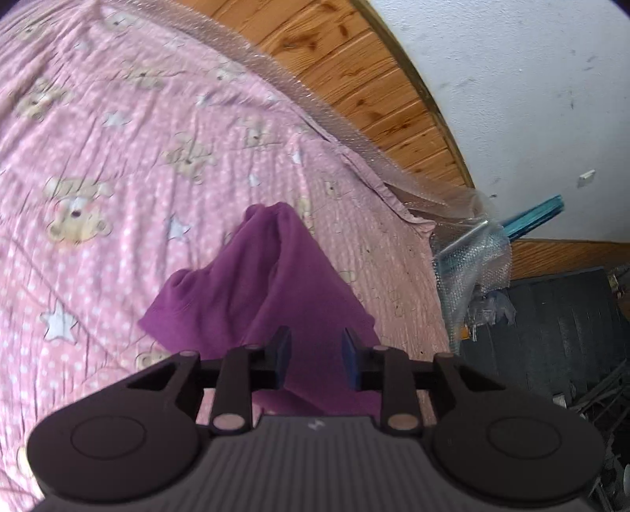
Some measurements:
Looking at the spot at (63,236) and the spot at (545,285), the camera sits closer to the spot at (63,236).
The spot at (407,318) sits 564 mm from the camera.
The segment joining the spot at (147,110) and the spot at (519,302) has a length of 2242 mm.
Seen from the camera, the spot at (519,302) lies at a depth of 1743 mm.
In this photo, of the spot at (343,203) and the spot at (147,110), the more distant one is the spot at (343,203).
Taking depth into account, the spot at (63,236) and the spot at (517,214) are 1233 mm apart.
